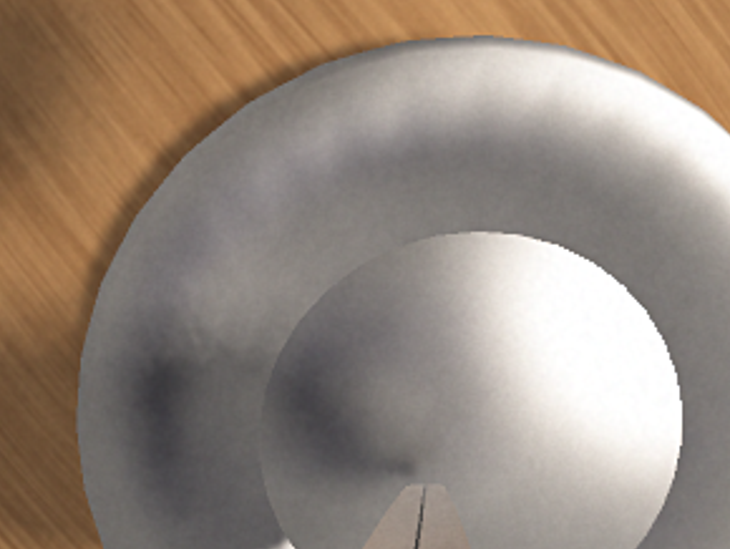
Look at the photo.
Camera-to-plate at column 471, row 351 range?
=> 143 mm
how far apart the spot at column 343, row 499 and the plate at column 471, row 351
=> 49 mm
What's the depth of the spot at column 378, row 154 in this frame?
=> 131 mm
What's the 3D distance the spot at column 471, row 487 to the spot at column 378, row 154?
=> 82 mm
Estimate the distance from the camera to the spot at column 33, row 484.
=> 157 mm
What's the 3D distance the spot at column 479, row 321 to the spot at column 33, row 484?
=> 132 mm
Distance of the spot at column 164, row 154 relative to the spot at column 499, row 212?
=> 80 mm
